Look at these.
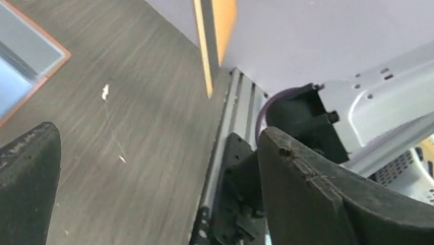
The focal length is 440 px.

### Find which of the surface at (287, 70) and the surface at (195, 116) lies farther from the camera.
the surface at (287, 70)

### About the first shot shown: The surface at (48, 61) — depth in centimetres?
around 42.5 cm

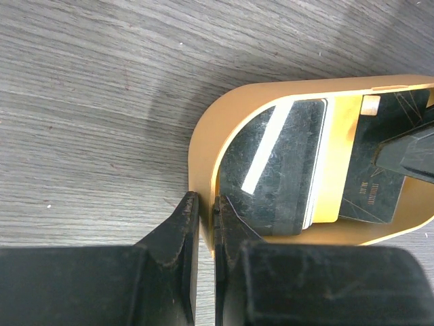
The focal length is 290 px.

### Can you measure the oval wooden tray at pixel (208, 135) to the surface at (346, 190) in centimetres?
around 10.6 cm

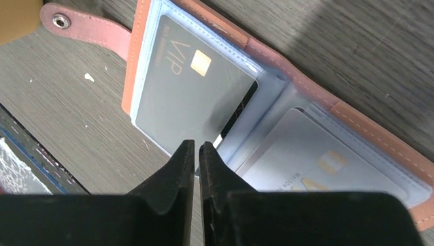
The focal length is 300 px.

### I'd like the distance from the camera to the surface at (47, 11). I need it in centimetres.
around 15.8 cm

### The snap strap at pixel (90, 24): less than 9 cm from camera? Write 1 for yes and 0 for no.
0

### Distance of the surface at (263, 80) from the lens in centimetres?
around 12.1 cm

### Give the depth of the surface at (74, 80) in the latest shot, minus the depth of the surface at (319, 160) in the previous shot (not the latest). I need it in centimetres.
5.5 cm

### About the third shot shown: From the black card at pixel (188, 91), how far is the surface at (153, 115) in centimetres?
around 3.7 cm

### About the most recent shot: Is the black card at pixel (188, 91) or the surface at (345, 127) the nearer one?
the surface at (345, 127)

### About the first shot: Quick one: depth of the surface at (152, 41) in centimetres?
around 63.8 cm

